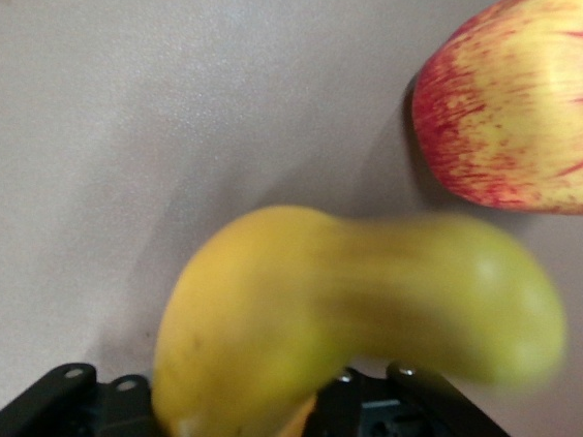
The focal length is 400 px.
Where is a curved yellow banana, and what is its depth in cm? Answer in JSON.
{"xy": [347, 324], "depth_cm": 13.4}
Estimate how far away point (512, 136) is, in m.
0.10
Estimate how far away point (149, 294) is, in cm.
14.0
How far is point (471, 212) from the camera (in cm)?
15.4
